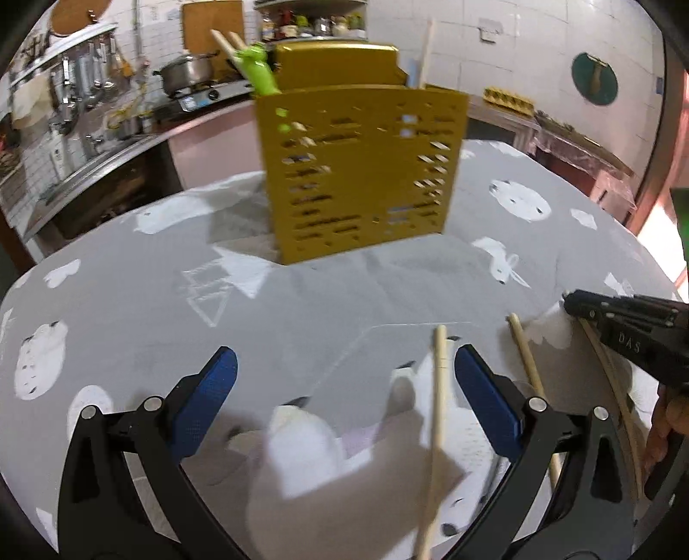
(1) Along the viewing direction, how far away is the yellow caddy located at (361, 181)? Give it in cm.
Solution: Approx. 17.7 cm
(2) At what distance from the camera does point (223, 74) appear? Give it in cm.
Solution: Approx. 105.8 cm
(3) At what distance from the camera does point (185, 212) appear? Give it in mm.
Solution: Approx. 254 mm
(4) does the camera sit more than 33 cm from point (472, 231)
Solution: No
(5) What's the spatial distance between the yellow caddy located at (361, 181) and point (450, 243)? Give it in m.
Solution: Approx. 0.101 m
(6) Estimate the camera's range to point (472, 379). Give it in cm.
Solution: Approx. 8.9 cm
